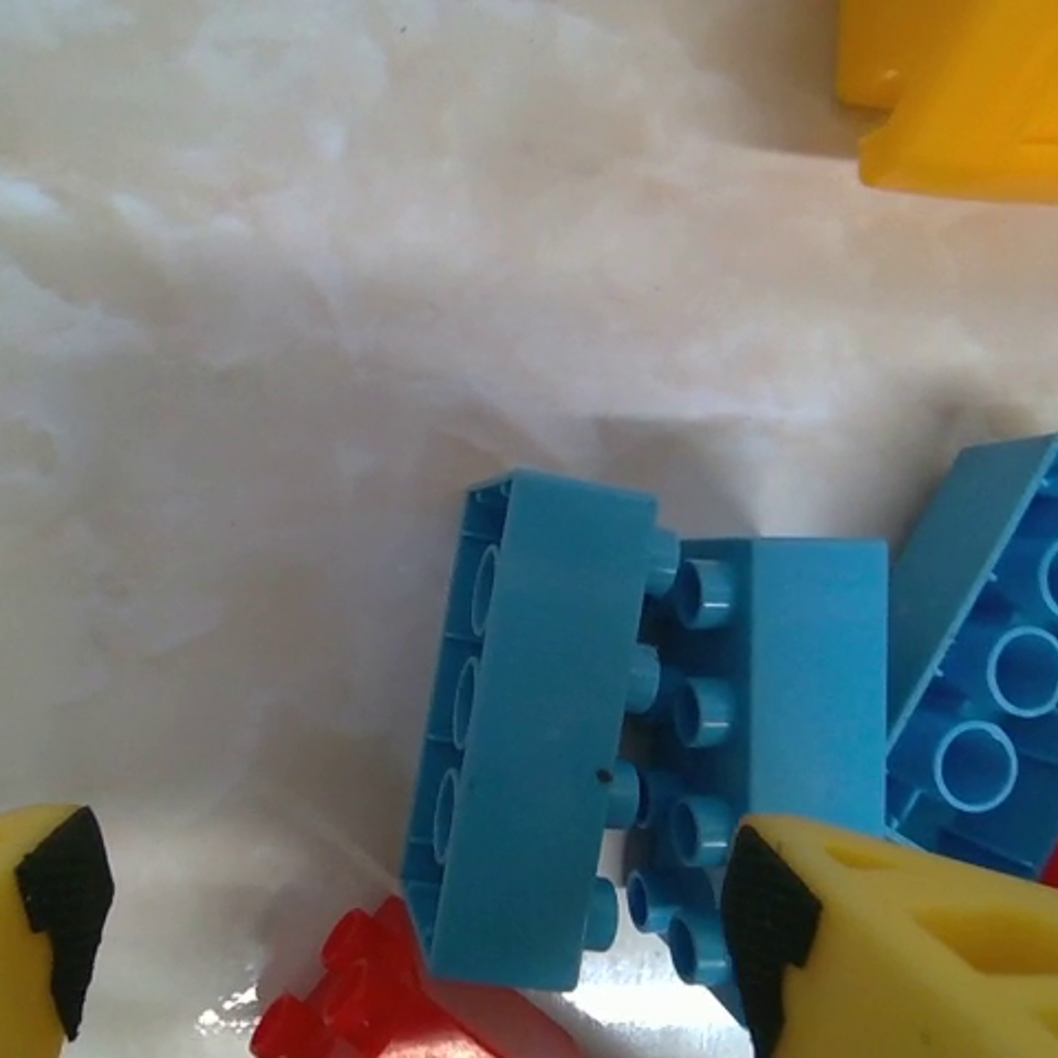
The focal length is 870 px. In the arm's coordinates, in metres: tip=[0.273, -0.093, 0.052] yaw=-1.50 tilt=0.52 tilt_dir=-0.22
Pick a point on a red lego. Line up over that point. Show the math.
Red lego: at (373, 1003)
Where the gripper would land: (370, 766)
Error right in the image ≈ -0.002 m
Error up in the image ≈ -0.024 m
Image right, in the arm's axes = (cos(yaw), sin(yaw)) = (cos(-1.50), sin(-1.50)) = (0.071, -0.997)
Image up, in the arm's axes = (-sin(yaw), cos(yaw)) = (0.997, 0.071)
Move = error right × image right + error up × image up = -0.002 × (0.071, -0.997) + (-0.024) × (0.997, 0.071) = (-0.024, 0.000) m
New position = tip + move = (0.273, -0.093) + (-0.024, 0.000) = (0.249, -0.093) m
Length of the move = √((-0.024)² + 0.000²) = 0.024 m
Already lined up (within 0.02 m)? 0.024 ≥ 0.02, so no
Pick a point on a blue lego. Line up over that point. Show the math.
Blue lego: at (1006, 704)
Where the gripper would land: (370, 766)
Error right in the image ≈ 0.089 m
Error up in the image ≈ 0.011 m
Image right, in the arm's axes = (cos(yaw), sin(yaw)) = (cos(-1.50), sin(-1.50)) = (0.071, -0.997)
Image up, in the arm's axes = (-sin(yaw), cos(yaw)) = (0.997, 0.071)
Move = error right × image right + error up × image up = 0.089 × (0.071, -0.997) + 0.011 × (0.997, 0.071) = (0.017, -0.088) m
New position = tip + move = (0.273, -0.093) + (0.017, -0.088) = (0.290, -0.181) m
Length of the move = √(0.017² + (-0.088)²) = 0.090 m
Already lined up (within 0.02 m)? 0.090 ≥ 0.02, so no
